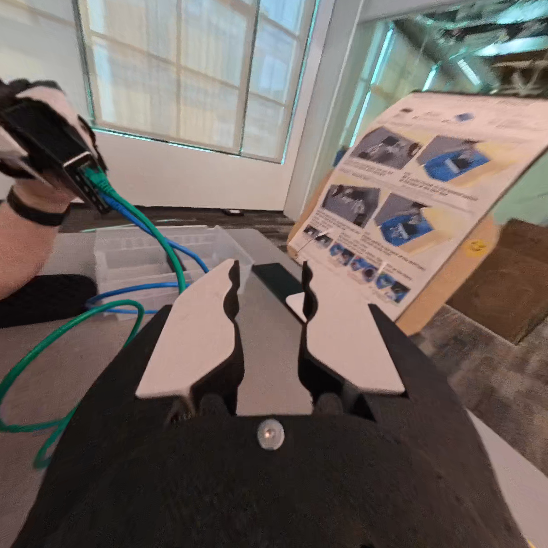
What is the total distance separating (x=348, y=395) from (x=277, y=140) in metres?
3.761

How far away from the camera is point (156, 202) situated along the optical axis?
2743 mm

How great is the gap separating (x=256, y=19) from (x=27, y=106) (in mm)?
3409

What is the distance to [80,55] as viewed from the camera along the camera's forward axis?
1.918 metres

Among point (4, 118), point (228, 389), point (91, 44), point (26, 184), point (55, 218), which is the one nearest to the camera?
point (228, 389)

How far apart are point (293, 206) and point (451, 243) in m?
3.556

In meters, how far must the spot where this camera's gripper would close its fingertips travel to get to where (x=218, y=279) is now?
0.045

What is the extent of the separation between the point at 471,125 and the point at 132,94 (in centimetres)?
289.9

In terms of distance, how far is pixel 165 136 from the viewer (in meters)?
2.521

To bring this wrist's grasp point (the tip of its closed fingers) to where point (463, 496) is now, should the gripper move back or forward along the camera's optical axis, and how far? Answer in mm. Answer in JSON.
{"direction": "back", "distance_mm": 101}

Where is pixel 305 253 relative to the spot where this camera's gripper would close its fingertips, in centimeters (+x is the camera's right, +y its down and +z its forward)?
(7.3, -4.0, 36.9)

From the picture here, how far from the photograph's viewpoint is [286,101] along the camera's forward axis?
307.2 centimetres

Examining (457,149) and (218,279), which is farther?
(457,149)

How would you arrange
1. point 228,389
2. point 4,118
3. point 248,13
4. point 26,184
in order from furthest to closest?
1. point 248,13
2. point 26,184
3. point 4,118
4. point 228,389

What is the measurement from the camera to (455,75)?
176.94 inches

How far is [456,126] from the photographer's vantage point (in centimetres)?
38.8

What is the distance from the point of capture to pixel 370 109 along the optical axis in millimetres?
3932

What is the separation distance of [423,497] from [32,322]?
1.829ft

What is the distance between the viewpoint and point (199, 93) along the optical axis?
250.0 centimetres

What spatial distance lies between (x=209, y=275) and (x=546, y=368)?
2.923 meters

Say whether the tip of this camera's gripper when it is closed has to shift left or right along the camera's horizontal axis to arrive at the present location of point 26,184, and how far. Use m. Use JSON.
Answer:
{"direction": "left", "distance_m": 0.301}

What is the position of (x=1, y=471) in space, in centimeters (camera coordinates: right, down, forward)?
(-28.7, 20.8, 24.2)

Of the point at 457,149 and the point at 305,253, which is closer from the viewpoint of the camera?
the point at 457,149

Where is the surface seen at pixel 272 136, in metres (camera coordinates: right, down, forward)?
(-0.018, -1.925, 3.208)

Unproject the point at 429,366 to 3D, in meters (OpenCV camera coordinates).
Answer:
(0.047, 0.028, 0.069)

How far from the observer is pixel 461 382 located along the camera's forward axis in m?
1.505

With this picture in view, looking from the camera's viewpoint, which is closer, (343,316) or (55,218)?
(343,316)
